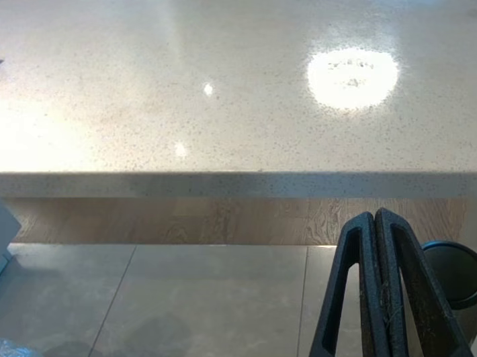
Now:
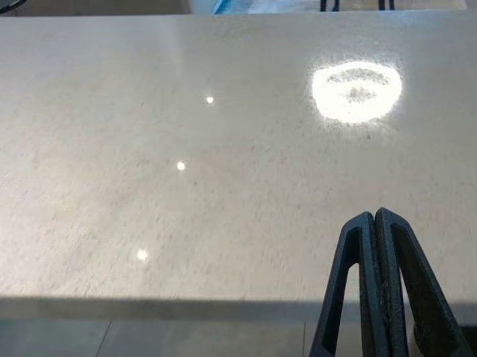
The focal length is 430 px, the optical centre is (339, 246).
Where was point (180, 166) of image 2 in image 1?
[204, 86]
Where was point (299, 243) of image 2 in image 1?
[305, 135]
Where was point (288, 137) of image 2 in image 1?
[294, 66]
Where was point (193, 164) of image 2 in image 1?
[215, 84]
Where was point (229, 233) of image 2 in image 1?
[247, 130]
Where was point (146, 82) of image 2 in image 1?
[169, 28]
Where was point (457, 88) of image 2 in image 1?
[437, 32]
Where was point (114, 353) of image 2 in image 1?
[126, 307]
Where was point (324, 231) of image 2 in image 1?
[325, 127]
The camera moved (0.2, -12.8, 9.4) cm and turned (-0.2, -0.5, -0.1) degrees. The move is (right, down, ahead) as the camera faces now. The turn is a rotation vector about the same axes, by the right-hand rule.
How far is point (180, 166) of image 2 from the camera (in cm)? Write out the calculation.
In image 1: (204, 86)
Lens distortion: small
Corrected for the turn = (204, 86) rotated by (0.2, 0.5, 0.1) degrees = (208, 84)
Disparity in y = 84 - 166 = -82 px
Pixels from centre = 84 - 246 = -162 px
Depth = (focal length × move down - pixels from centre × move ahead) / disparity = (430 × (-12.8) - (-162) × 9.4) / (-82) = (-5504 - (-1522.8)) / (-82) = -3981.2 / (-82) = 48.6 cm
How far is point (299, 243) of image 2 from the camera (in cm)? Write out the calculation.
In image 1: (305, 135)
Lens distortion: small
Corrected for the turn = (305, 135) rotated by (0.2, 0.5, 0.1) degrees = (309, 133)
Disparity in y = 133 - 243 = -110 px
Pixels from centre = 133 - 246 = -113 px
Depth = (focal length × move down - pixels from centre × move ahead) / disparity = (430 × (-12.8) - (-113) × 9.4) / (-110) = (-5504 - (-1062.2)) / (-110) = -4441.8 / (-110) = 40.4 cm
